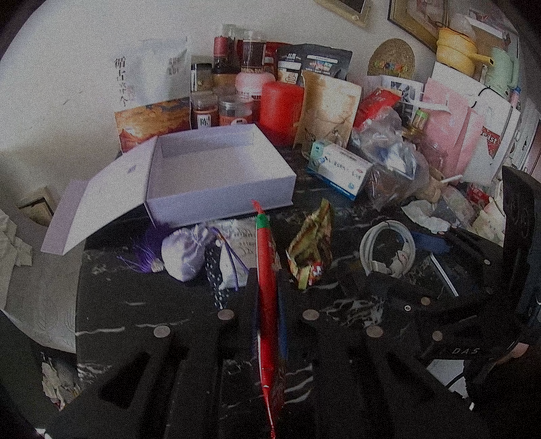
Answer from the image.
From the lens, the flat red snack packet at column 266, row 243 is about 118 millimetres away.
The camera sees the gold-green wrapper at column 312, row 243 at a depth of 211 millimetres.
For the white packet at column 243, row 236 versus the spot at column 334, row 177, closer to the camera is the white packet at column 243, row 236.
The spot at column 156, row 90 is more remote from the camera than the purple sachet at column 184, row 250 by 100 millimetres.
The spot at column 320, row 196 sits 378 millimetres from the camera.
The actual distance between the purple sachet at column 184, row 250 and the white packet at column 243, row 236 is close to 71 millimetres.
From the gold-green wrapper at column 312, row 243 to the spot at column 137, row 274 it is 227 millimetres.
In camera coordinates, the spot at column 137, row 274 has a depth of 232 millimetres.
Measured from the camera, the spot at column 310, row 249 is 205 millimetres away.
